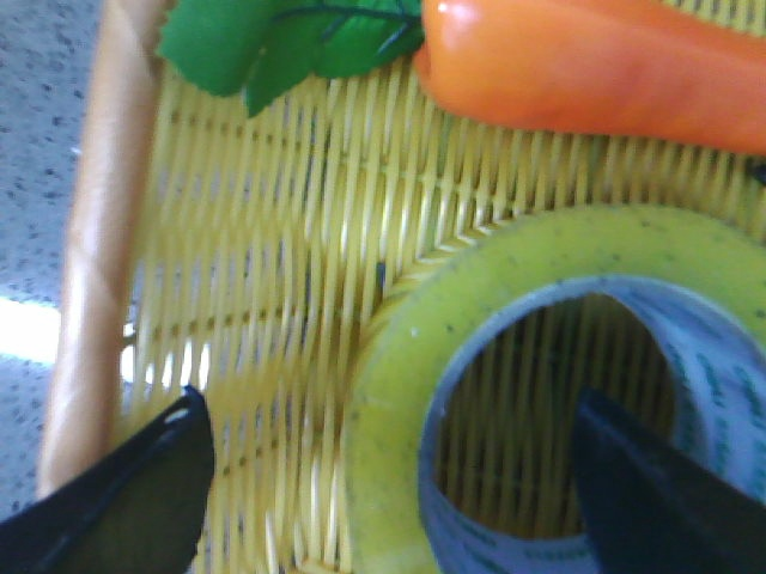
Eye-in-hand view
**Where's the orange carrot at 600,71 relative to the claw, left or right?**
For the orange carrot at 600,71, it's right.

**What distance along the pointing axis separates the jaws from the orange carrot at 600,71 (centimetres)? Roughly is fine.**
5 centimetres along the approach axis.

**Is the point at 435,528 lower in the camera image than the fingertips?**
Yes.

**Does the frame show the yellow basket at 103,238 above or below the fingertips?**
The yellow basket at 103,238 appears above the fingertips in the frame.

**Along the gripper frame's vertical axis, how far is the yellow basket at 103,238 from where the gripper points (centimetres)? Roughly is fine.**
You'd move 4 centimetres up.

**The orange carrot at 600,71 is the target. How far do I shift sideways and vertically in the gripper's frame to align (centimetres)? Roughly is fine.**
The gripper should go 5 centimetres to the right and 7 centimetres up.

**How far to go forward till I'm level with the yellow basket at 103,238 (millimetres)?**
About 10 millimetres, forward only.

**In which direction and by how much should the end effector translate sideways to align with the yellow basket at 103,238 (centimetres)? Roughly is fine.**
My estimate is 5 centimetres to the left.

